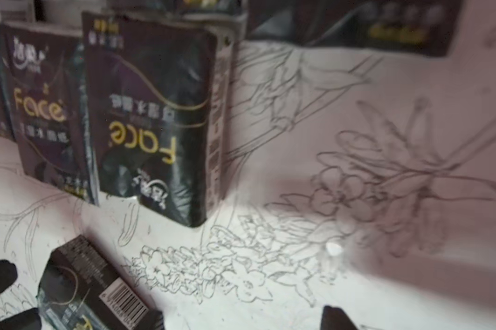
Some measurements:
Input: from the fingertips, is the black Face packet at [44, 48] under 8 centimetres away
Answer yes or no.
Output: No.
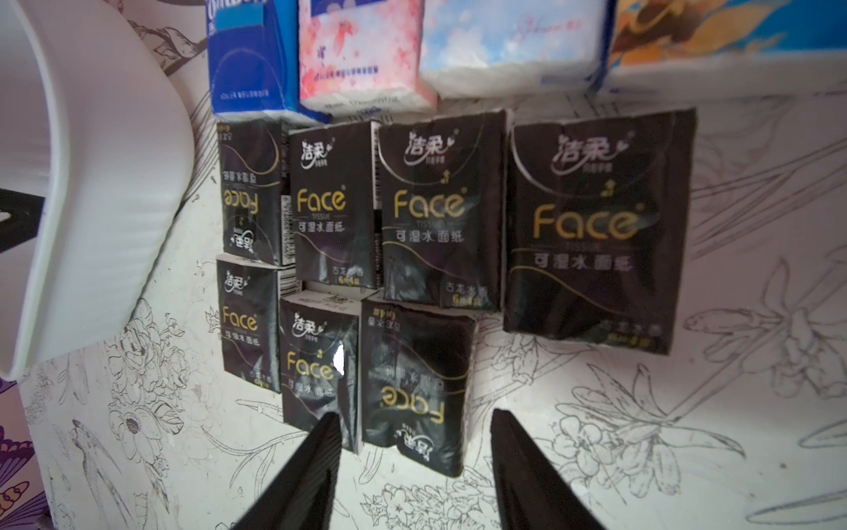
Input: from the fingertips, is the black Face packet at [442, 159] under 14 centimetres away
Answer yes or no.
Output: Yes.
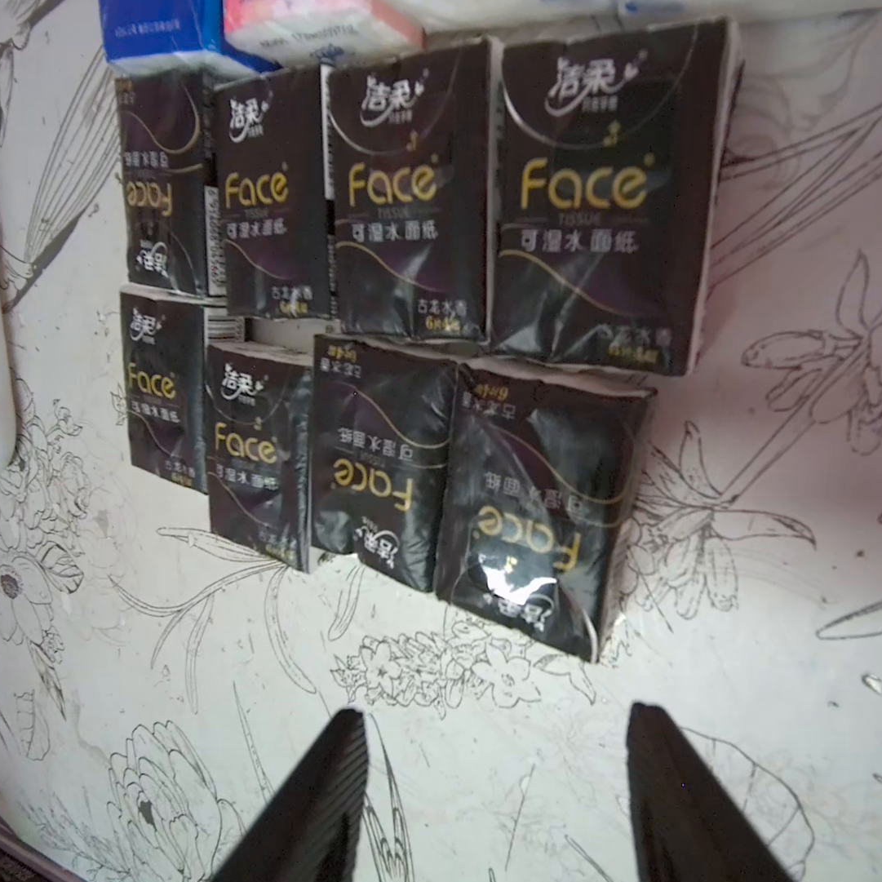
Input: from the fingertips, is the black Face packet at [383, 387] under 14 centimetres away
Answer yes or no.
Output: Yes.
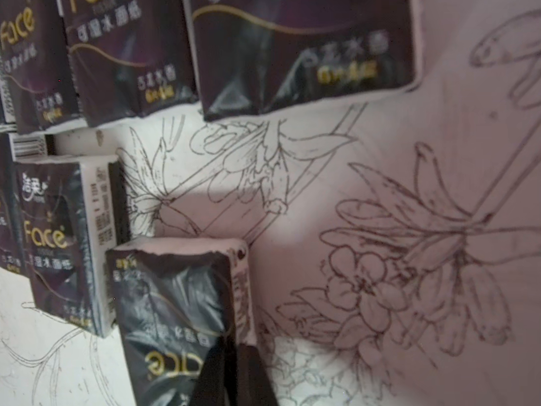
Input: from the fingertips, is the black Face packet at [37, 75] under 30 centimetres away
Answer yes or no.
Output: Yes.
